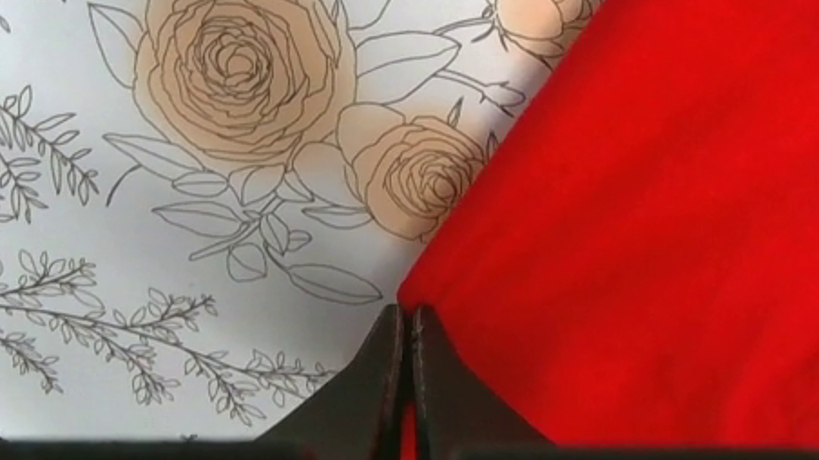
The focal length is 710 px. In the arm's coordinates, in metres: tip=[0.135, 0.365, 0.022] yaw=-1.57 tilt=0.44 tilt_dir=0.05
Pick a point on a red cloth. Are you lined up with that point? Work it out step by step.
Red cloth: at (727, 239)
Spot straight below the gripper: (409, 311)
Gap right in the image ≈ 0.064 m
Gap up in the image ≈ 0.019 m
Image right, in the arm's axes = (cos(yaw), sin(yaw)) = (cos(-1.57), sin(-1.57)) = (0.001, -1.000)
Image up, in the arm's axes = (-sin(yaw), cos(yaw)) = (1.000, 0.001)
Move = gap right × image right + gap up × image up = 0.064 × (0.001, -1.000) + 0.019 × (1.000, 0.001) = (0.019, -0.064) m
Goal = tip + move = (0.135, 0.365) + (0.019, -0.064) = (0.154, 0.301) m
Length of the move = √(0.019² + (-0.064)²) = 0.067 m
Lined up (within 0.02 m)? 0.067 ≥ 0.02, so no
